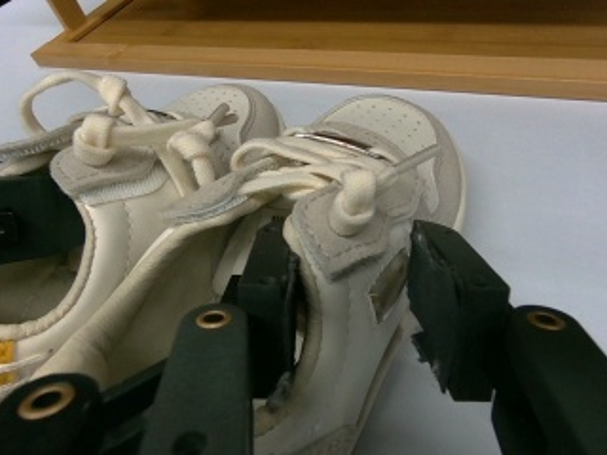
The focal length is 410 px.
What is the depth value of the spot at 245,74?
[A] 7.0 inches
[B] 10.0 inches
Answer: [B] 10.0 inches
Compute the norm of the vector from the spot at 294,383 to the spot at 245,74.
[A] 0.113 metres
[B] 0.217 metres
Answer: [B] 0.217 metres
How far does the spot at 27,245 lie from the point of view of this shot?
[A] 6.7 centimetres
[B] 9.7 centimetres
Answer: [B] 9.7 centimetres
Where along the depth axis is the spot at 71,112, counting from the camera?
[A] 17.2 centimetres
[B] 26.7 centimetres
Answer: [B] 26.7 centimetres
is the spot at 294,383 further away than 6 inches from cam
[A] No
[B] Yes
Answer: [A] No
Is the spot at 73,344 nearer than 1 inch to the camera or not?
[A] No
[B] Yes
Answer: [A] No
